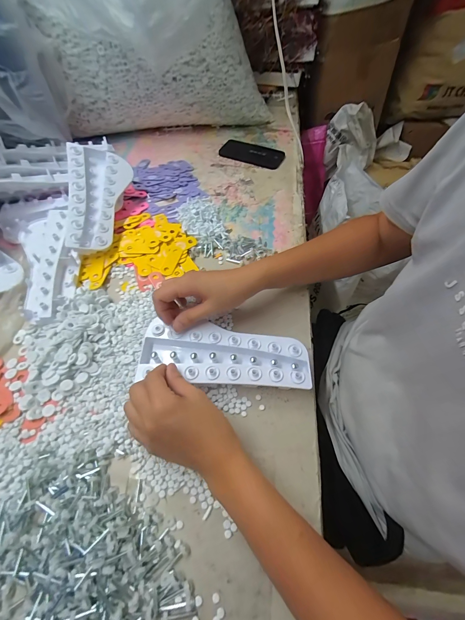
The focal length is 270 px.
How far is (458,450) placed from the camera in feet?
0.729

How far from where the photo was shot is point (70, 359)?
0.375 meters

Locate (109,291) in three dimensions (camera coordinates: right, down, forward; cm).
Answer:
(-21.2, -3.1, 46.7)

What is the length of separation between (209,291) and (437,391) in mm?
265

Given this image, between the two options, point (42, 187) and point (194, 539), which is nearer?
point (194, 539)

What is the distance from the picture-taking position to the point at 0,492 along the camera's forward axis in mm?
308

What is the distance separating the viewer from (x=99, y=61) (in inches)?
23.39

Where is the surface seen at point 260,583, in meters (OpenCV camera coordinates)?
(0.028, 0.274, 0.271)

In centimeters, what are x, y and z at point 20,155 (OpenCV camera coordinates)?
(-40.8, -29.7, 52.2)

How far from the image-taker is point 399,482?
11.26 inches

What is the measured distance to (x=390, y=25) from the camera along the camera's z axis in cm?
87.8

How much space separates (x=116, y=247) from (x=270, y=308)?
31.1 cm

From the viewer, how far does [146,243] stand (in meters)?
0.504

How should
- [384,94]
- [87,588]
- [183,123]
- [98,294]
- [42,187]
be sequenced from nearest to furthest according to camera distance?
[87,588] < [98,294] < [42,187] < [183,123] < [384,94]

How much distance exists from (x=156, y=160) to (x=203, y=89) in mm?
205

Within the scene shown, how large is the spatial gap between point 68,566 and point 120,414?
14.6 centimetres

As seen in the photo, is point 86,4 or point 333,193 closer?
point 86,4

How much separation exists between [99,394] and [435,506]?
1.278ft

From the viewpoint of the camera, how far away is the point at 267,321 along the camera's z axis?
43.8cm

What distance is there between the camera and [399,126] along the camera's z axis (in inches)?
46.08

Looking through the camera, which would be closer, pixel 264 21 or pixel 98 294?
pixel 98 294

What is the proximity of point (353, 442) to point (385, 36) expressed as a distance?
125.0cm

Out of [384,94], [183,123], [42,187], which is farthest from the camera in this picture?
[384,94]
